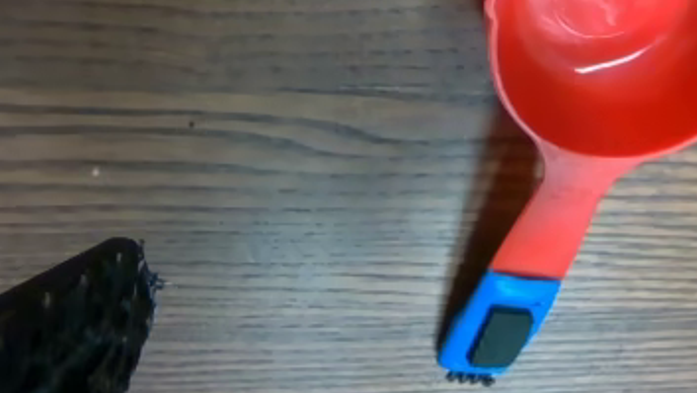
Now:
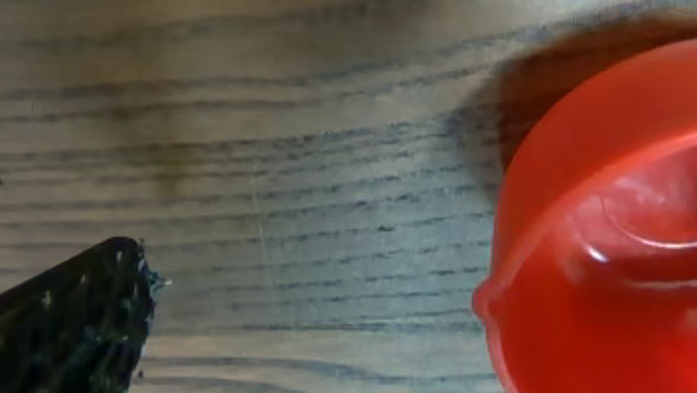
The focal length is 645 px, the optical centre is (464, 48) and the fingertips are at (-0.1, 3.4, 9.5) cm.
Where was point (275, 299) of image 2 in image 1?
[307, 65]
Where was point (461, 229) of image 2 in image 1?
[450, 16]
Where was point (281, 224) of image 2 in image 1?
[321, 1]
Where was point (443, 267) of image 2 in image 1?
[434, 46]
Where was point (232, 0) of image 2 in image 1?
out of view
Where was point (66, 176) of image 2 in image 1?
out of view
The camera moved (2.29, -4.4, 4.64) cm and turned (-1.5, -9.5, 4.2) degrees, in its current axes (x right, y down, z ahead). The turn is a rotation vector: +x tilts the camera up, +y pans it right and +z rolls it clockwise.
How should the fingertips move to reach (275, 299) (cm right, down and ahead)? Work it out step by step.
Same point in image 1: (307, 65)
Lens distortion: small
With the camera's turn undone = (307, 65) rotated by (1.5, 9.5, -4.2) degrees = (418, 55)
Shift in y = 55 − 299 = -244 px
Pixels from centre = 55 − 48 = 7 px
Depth = (focal length × move down − pixels from centre × move ahead) / shift = (645 × (-4.4) − 7 × 4.64) / (-244) = (-2838 − 32.48) / (-244) = -2870.48 / (-244) = 11.8 cm
Right of the camera = (x − centre x) × depth / focal length = (275 − 464) × 11.8 / 645 = -3.5 cm
Down from the camera = (y − centre y) × depth / focal length = (299 − 48) × 11.8 / 645 = 4.6 cm
From the fingertips = (right, down, depth) − fingertips = (-3.5, 4.6, 11.8) − (-0.1, 3.4, 9.5) = (-3.4, 1.2, 2.3) cm
Between the fingers? no
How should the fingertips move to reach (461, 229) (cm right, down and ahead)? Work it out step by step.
Same point in image 1: (450, 16)
Lens distortion: small
With the camera's turn undone = (450, 16) rotated by (1.5, 9.5, -4.2) degrees = (555, -4)
Shift in y = -4 − 229 = -233 px
Pixels from centre = -4 − 48 = -52 px
Depth = (focal length × move down − pixels from centre × move ahead) / shift = (645 × (-4.4) − (-52) × 4.64) / (-233) = (-2838 − (-241.28)) / (-233) = -2596.72 / (-233) = 11.1 cm
Right of the camera = (x − centre x) × depth / focal length = (461 − 464) × 11.1 / 645 = -0.1 cm
Down from the camera = (y − centre y) × depth / focal length = (229 − 48) × 11.1 / 645 = 3.1 cm
From the fingertips = (right, down, depth) − fingertips = (-0.1, 3.1, 11.1) − (-0.1, 3.4, 9.5) = (0.0, -0.3, 1.6) cm
Between the fingers? no
